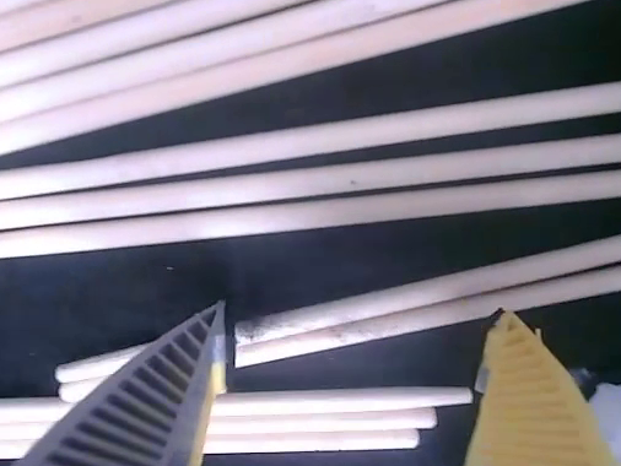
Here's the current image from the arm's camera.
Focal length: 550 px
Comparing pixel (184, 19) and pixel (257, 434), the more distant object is pixel (257, 434).
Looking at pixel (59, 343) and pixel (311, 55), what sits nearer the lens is pixel (311, 55).
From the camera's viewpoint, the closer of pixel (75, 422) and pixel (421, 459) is pixel (75, 422).
